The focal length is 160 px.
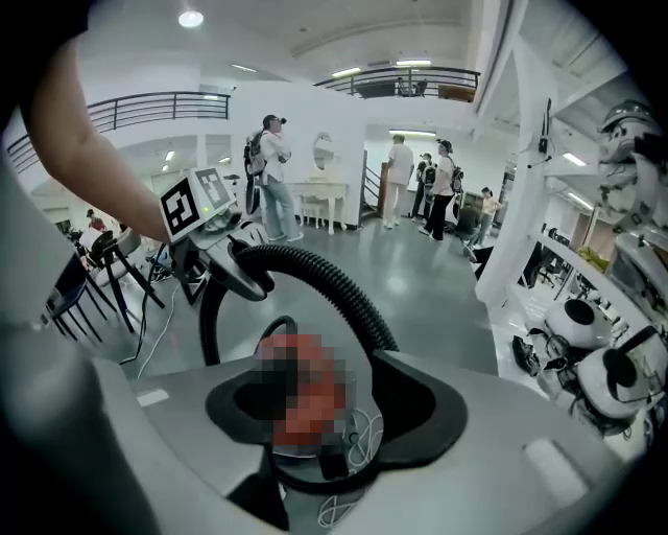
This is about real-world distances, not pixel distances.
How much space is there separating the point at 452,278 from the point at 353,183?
1943mm

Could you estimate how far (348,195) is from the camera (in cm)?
241.9

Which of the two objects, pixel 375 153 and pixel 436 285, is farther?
pixel 375 153

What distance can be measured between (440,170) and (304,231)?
2.446 m

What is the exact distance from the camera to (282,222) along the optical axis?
6.510 feet

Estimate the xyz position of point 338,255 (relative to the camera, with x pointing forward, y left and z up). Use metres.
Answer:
(1.787, -0.056, 0.175)

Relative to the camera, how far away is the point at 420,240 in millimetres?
2393

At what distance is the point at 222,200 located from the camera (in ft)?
0.547

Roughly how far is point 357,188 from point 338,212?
0.490 metres

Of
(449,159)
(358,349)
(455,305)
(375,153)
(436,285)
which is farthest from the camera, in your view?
(375,153)

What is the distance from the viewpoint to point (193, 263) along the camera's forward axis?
169 mm

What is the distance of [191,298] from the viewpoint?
40.42 inches

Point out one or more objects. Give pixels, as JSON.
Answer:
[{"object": "thin white cord", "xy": [366, 431]}]

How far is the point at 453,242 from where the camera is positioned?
246.8cm

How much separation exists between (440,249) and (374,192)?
86.95 inches

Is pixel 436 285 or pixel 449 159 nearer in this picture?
pixel 436 285

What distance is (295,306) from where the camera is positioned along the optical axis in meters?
1.101

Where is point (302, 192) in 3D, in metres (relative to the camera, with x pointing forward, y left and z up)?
(2.284, 0.490, 1.211)
